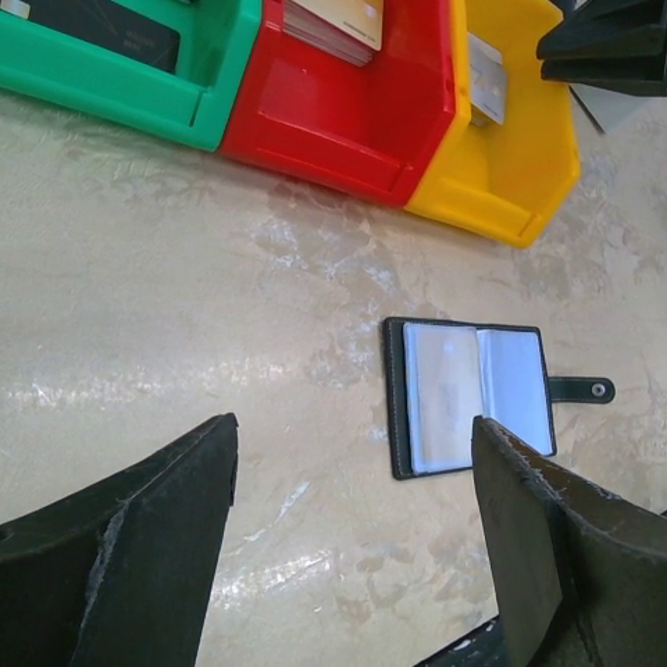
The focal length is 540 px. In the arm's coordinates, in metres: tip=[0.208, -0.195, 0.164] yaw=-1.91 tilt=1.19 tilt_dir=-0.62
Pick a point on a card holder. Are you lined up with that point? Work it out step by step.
Card holder: at (507, 357)
Going straight down, the gripper lands at: (190, 451)
Error right in the picture ≈ 0.227 m
Error up in the picture ≈ 0.075 m
Picture right, in the arm's axes = (cos(yaw), sin(yaw)) = (cos(-1.91), sin(-1.91)) = (-0.333, -0.943)
Picture up, in the arm's axes = (-sin(yaw), cos(yaw)) = (0.943, -0.333)
Move = error right × picture right + error up × picture up = 0.227 × (-0.333, -0.943) + 0.075 × (0.943, -0.333) = (-0.005, -0.239) m
Target = tip + move = (0.208, -0.195) + (-0.005, -0.239) = (0.203, -0.434) m
Length of the move = √((-0.005)² + (-0.239)²) = 0.239 m
Lined up (within 0.02 m)? 0.239 ≥ 0.02, so no
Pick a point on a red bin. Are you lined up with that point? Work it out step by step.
Red bin: at (391, 131)
Going straight down, the gripper lands at: (190, 451)
Error right in the picture ≈ 0.100 m
Error up in the picture ≈ 0.204 m
Picture right, in the arm's axes = (cos(yaw), sin(yaw)) = (cos(-1.91), sin(-1.91)) = (-0.333, -0.943)
Picture up, in the arm's axes = (-sin(yaw), cos(yaw)) = (0.943, -0.333)
Move = error right × picture right + error up × picture up = 0.100 × (-0.333, -0.943) + 0.204 × (0.943, -0.333) = (0.159, -0.162) m
Target = tip + move = (0.208, -0.195) + (0.159, -0.162) = (0.367, -0.357) m
Length of the move = √(0.159² + (-0.162)²) = 0.227 m
Lined up (within 0.02 m)? 0.227 ≥ 0.02, so no
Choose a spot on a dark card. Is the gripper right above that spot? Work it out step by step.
Dark card: at (103, 24)
Going straight down, the gripper lands at: (190, 451)
Error right in the picture ≈ -0.067 m
Error up in the picture ≈ 0.212 m
Picture right, in the arm's axes = (cos(yaw), sin(yaw)) = (cos(-1.91), sin(-1.91)) = (-0.333, -0.943)
Picture up, in the arm's axes = (-sin(yaw), cos(yaw)) = (0.943, -0.333)
Move = error right × picture right + error up × picture up = -0.067 × (-0.333, -0.943) + 0.212 × (0.943, -0.333) = (0.222, -0.007) m
Target = tip + move = (0.208, -0.195) + (0.222, -0.007) = (0.430, -0.202) m
Length of the move = √(0.222² + (-0.007)²) = 0.222 m
Lined up (within 0.02 m)? 0.222 ≥ 0.02, so no
